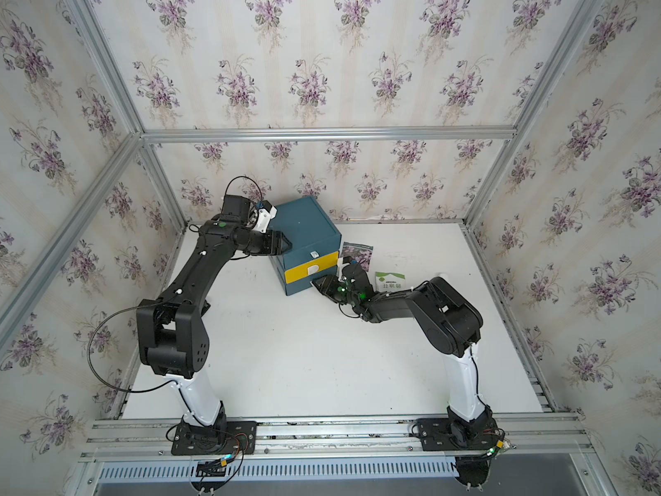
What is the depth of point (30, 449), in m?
0.607
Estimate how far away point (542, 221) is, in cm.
89.8
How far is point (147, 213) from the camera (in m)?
1.034
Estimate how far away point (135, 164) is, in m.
0.967
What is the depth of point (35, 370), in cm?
61.7
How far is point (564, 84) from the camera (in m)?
0.820
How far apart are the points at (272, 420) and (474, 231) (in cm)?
104.0
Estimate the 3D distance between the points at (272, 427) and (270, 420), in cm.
1.7
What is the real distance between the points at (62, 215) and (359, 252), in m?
0.860
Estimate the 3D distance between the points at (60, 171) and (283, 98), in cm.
59.6
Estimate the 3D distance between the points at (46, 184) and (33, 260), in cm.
16.7
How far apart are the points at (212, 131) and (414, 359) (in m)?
0.932
